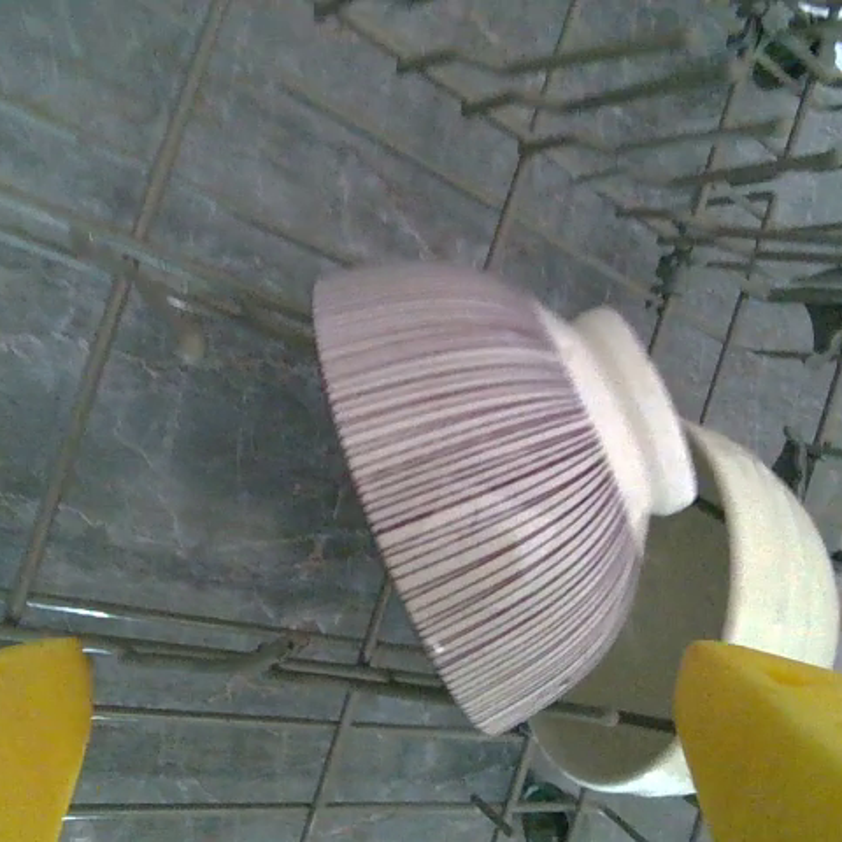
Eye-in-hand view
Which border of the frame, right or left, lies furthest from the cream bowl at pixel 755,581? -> left
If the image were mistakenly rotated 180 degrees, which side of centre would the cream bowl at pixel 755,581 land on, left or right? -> left
